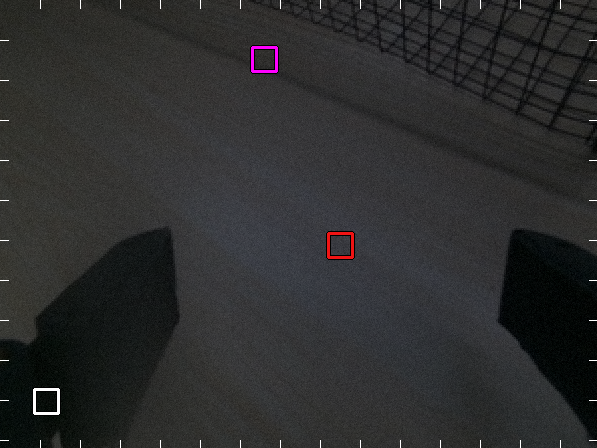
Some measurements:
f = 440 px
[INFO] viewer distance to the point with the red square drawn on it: 6.2 inches
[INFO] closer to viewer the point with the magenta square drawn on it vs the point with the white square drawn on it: the point with the white square drawn on it
